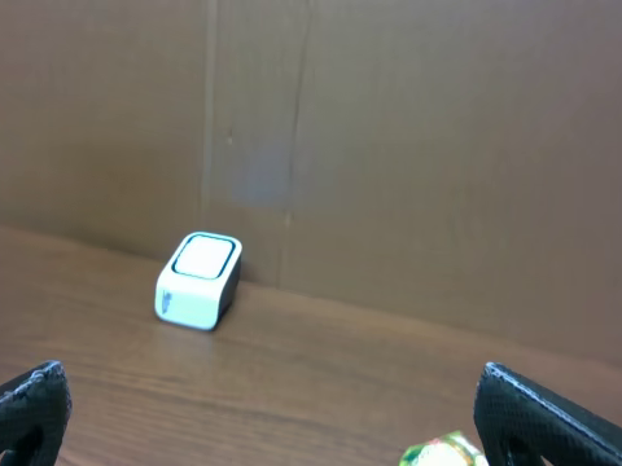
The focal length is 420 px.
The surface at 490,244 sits 60.7 cm from the camera.
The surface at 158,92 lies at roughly 65.0 cm from the camera.
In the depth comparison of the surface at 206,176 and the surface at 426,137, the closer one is the surface at 426,137.
